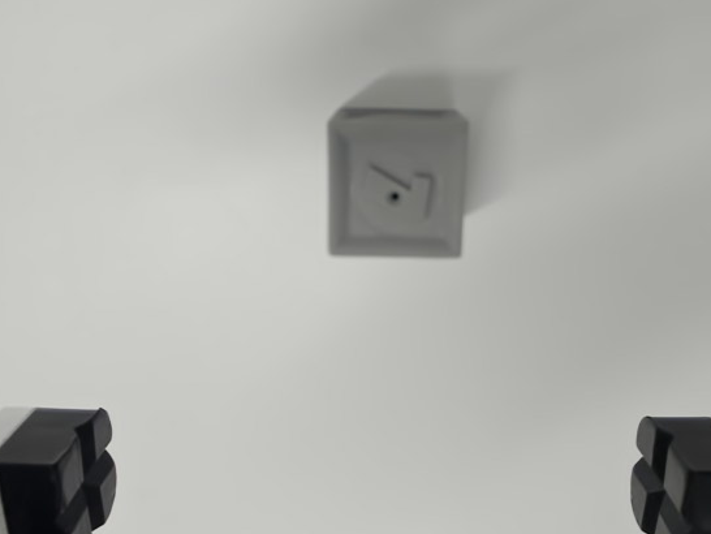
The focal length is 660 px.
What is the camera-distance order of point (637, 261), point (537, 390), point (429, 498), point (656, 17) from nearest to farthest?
point (656, 17), point (637, 261), point (537, 390), point (429, 498)

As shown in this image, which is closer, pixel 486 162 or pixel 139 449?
pixel 486 162

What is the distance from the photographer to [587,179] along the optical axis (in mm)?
302

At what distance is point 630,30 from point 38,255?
0.29 m

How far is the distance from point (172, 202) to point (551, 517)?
26.1 cm

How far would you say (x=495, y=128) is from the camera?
0.977 ft

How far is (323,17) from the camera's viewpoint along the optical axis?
0.29 meters

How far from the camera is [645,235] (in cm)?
30.8

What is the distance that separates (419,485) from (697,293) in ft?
0.57

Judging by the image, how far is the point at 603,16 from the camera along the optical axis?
28.0cm

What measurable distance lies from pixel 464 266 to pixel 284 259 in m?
0.09

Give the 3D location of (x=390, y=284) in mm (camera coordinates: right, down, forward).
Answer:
(17, 9, 325)

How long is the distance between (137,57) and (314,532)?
263 mm

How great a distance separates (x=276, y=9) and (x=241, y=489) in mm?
248

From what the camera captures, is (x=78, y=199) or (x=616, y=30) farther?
(x=78, y=199)

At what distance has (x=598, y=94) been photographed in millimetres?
290

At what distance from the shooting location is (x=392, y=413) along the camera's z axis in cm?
34.8

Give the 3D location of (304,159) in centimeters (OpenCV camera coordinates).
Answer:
(-2.4, -5.0, 30.8)

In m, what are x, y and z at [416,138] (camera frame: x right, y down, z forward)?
(0.024, -0.050, 0.255)

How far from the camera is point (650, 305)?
31.9cm

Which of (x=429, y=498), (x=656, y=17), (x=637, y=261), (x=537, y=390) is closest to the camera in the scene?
(x=656, y=17)

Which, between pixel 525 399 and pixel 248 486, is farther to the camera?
pixel 248 486

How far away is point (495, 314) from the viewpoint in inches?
12.84
